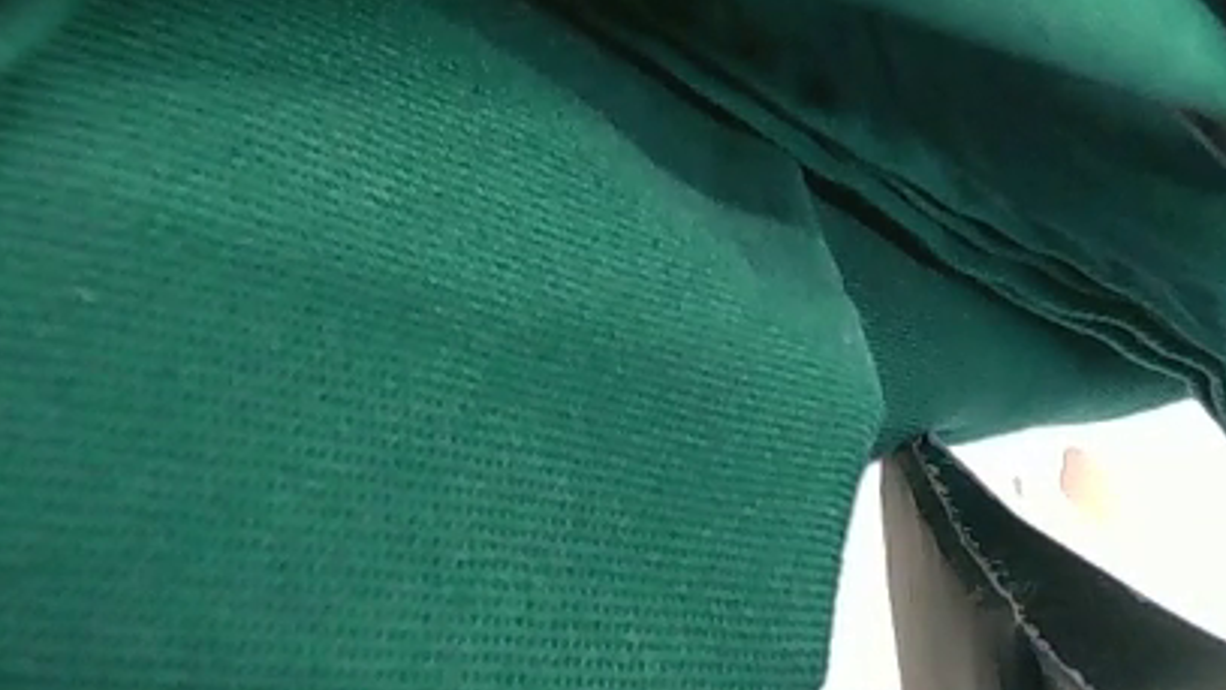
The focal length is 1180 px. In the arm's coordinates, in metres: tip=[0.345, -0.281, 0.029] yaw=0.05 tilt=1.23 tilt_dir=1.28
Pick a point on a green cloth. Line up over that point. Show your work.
Green cloth: pixel (359, 345)
Where the gripper would land: (713, 456)
Gap right in the picture ≈ -0.067 m
Gap up in the picture ≈ -0.001 m
Picture right, in the arm's axes = (cos(yaw), sin(yaw)) = (cos(0.05), sin(0.05)) = (0.999, 0.050)
Picture up, in the arm's axes = (-sin(yaw), cos(yaw)) = (-0.050, 0.999)
Move = gap right × picture right + gap up × picture up = -0.067 × (0.999, 0.050) + (-0.001) × (-0.050, 0.999) = (-0.067, -0.004) m
New position = tip + move = (0.345, -0.281) + (-0.067, -0.004) = (0.278, -0.285) m
Length of the move = √((-0.067)² + (-0.004)²) = 0.067 m
Lined up to begin with (within 0.02 m)? 0.067 ≥ 0.02, so no
